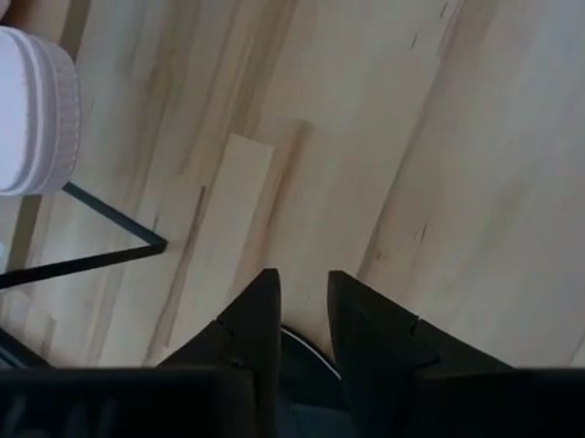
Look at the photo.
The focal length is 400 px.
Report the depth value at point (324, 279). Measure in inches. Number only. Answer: 11.8
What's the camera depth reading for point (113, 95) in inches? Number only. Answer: 14.2
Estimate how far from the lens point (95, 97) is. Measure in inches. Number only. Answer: 14.5
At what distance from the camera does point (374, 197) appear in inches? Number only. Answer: 11.2
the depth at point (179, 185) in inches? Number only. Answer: 13.4
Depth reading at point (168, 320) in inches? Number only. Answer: 14.0
